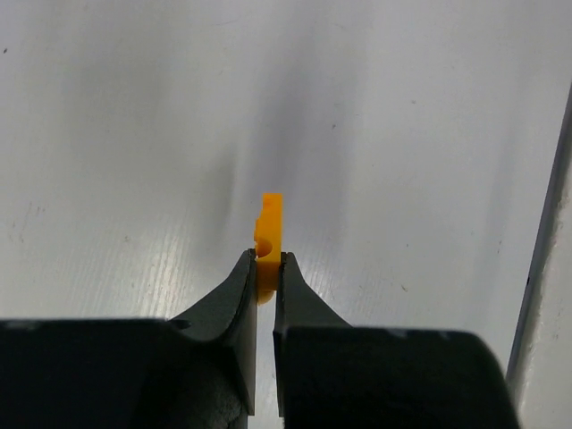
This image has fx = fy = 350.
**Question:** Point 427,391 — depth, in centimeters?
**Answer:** 3.0

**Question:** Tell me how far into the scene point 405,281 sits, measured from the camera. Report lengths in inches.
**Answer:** 10.7

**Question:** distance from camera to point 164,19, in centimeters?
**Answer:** 23.8

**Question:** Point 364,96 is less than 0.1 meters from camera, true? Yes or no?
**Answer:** No

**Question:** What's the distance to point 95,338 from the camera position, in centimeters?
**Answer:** 3.3

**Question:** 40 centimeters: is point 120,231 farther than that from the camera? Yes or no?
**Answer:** No

